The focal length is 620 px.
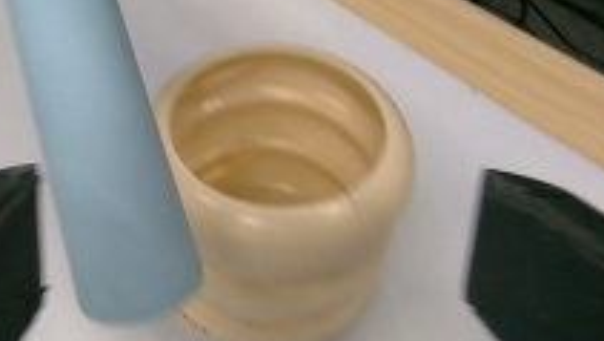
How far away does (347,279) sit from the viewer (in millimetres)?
235

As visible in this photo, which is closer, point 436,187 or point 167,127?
point 167,127

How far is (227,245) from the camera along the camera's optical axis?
0.673 feet

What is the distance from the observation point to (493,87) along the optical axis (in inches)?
16.67

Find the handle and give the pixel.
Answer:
[81,101]

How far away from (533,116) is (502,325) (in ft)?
1.113

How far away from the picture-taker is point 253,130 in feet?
0.922

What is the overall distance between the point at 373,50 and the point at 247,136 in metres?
0.156

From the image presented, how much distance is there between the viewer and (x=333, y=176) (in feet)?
0.943

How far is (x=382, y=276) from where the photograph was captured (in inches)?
12.04

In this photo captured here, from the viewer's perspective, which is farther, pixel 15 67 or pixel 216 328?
pixel 15 67

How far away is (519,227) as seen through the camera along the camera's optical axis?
0.295 feet

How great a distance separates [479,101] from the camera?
387 mm

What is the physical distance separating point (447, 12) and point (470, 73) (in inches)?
2.54

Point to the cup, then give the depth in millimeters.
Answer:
[290, 187], 293 millimeters

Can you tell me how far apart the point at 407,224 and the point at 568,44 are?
1.343m

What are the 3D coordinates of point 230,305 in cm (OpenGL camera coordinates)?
(-2.7, -5.1, -23.5)

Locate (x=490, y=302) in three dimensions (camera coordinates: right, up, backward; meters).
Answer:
(0.027, -0.019, -0.097)

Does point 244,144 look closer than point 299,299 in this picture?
No
